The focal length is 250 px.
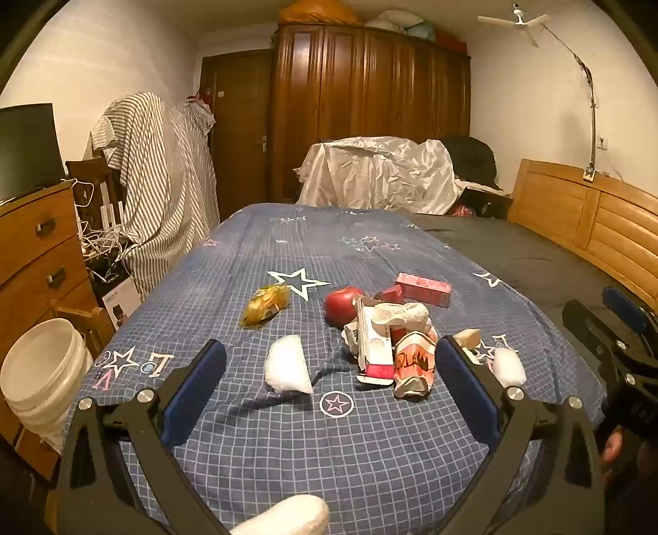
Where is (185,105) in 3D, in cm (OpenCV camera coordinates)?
(-149.5, -171.7, 184.9)

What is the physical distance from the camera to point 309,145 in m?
2.026

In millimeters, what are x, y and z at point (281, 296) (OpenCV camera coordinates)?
(-94, 47, 476)

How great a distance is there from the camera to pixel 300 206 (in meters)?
1.398

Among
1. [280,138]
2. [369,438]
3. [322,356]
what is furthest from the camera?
[280,138]

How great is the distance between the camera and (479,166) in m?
1.719

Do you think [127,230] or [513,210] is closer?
[127,230]

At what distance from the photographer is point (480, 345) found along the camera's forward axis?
0.399m

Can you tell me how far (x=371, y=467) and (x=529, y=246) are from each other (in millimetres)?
1354

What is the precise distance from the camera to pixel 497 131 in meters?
1.671

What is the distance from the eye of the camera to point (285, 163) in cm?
205.9

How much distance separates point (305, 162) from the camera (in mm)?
1735

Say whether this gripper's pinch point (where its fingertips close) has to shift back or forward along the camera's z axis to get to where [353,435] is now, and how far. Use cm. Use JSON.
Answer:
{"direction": "forward", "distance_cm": 10.9}

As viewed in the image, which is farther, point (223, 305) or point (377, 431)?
point (223, 305)

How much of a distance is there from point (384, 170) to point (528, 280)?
126.6 centimetres

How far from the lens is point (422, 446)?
0.220 meters

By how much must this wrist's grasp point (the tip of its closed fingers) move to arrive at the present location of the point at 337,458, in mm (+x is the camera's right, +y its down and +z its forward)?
(7, 159, 80)

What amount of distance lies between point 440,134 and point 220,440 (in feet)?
8.924

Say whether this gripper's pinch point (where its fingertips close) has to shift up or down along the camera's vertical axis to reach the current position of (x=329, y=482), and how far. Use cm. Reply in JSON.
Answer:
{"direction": "down", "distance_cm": 17.0}

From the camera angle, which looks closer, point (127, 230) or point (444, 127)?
point (127, 230)

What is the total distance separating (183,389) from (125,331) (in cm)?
43.6

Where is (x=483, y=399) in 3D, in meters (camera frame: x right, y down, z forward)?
(0.052, 0.044, 0.067)

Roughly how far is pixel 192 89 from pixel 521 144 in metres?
3.394

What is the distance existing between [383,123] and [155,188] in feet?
6.362

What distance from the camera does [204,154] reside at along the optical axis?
6.434ft

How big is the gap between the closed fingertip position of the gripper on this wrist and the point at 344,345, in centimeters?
26.7

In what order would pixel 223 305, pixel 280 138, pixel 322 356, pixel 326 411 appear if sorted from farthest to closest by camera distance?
pixel 280 138 > pixel 223 305 > pixel 322 356 > pixel 326 411
